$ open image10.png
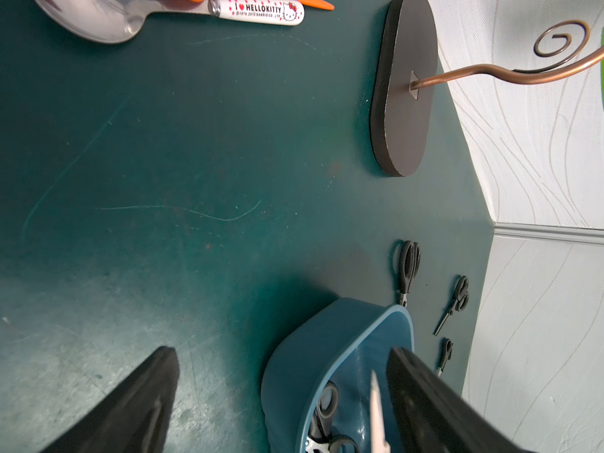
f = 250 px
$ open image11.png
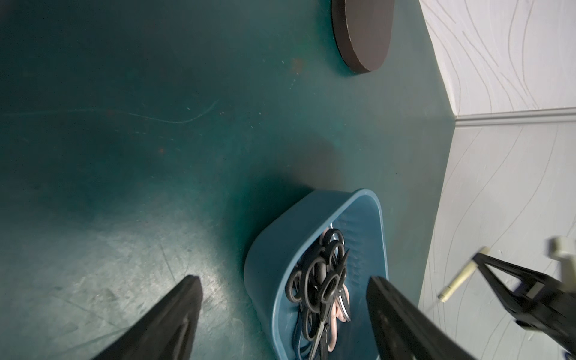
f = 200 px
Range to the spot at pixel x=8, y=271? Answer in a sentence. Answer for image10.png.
The spot at pixel x=8, y=271 is at a depth of 0.107 meters.
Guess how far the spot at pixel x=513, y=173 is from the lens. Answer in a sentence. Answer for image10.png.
The spot at pixel x=513, y=173 sits 0.617 meters from the camera.
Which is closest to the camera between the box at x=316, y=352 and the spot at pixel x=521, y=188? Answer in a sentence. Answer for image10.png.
In the depth comparison of the box at x=316, y=352 and the spot at pixel x=521, y=188, the closer one is the box at x=316, y=352.
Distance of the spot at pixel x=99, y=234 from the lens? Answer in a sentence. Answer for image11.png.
The picture puts the spot at pixel x=99, y=234 at a depth of 0.122 meters.
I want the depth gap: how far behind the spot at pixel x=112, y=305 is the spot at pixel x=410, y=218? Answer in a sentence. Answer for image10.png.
Seen from the camera, the spot at pixel x=410, y=218 lies further off than the spot at pixel x=112, y=305 by about 0.257 meters.
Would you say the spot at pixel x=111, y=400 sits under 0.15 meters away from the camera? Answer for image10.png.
Yes
